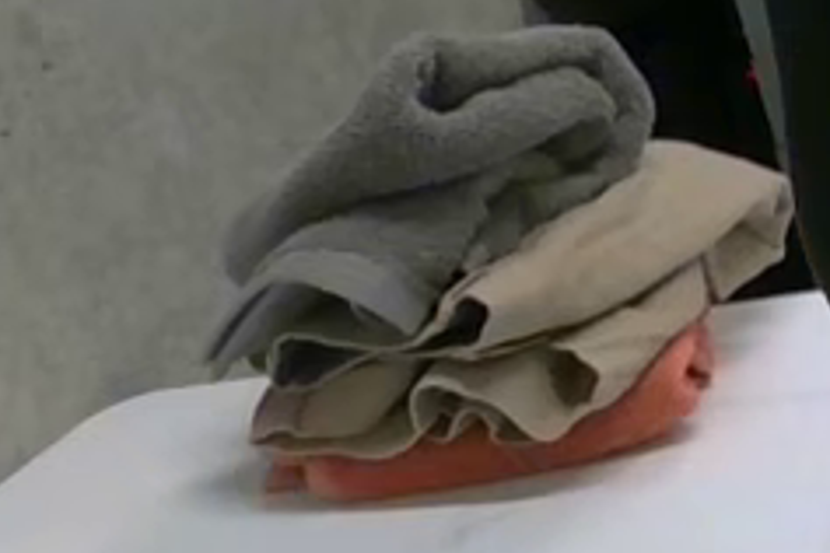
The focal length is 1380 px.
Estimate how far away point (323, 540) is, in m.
0.63
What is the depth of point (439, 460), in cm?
62.7
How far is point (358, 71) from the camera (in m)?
1.39
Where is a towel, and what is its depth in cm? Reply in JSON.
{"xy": [471, 138], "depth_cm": 61.5}
